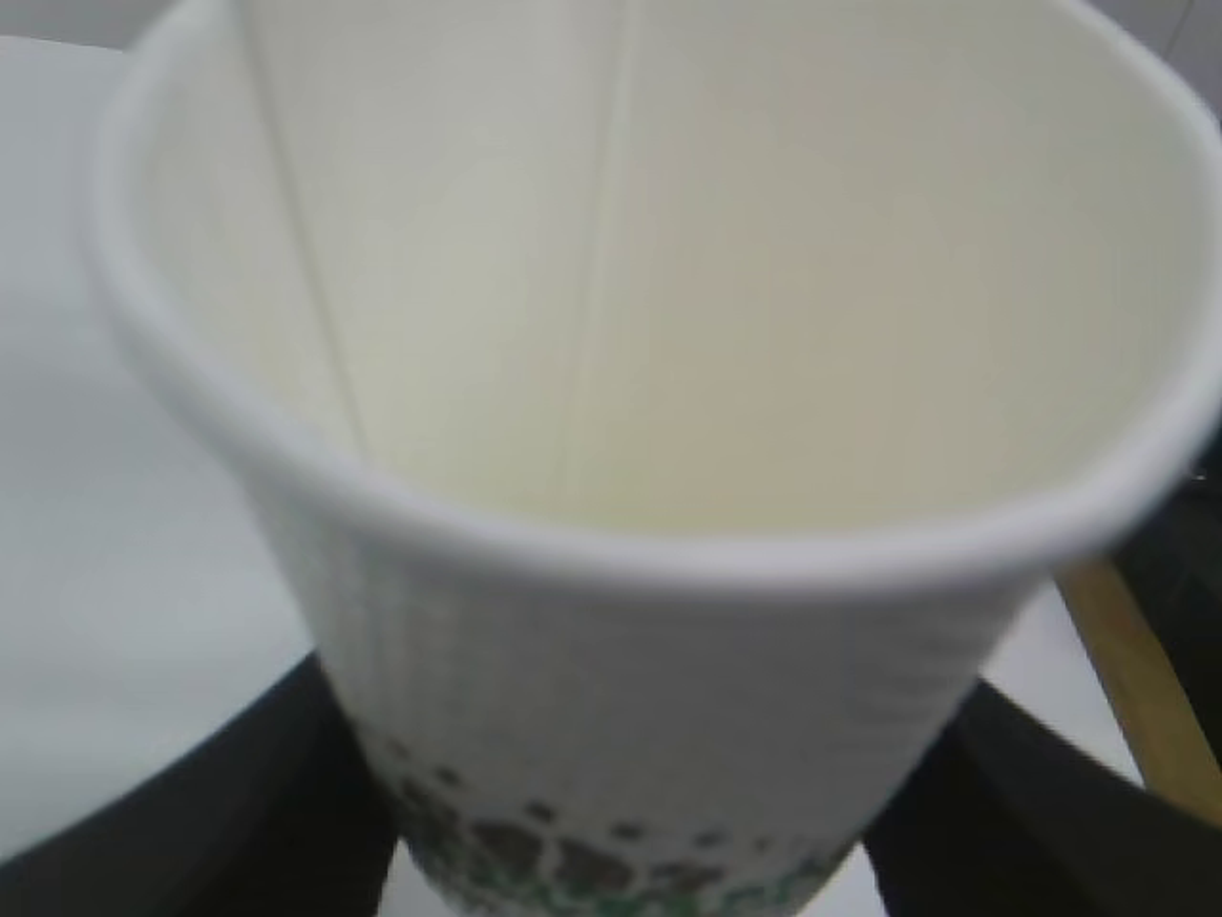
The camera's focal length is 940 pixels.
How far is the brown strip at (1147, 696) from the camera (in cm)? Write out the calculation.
Real span ≈ 1.9 cm
Edges: (1115, 712), (1179, 682)
Span in pixels = √((1179 - 1115)² + (712 - 682)²) = 71 px
Depth = focal length × real span / span in pixels = 940 × 1.9 / 71 = 25.2 cm
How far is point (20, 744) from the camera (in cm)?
21.3
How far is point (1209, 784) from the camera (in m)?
0.244
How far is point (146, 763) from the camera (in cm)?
21.3
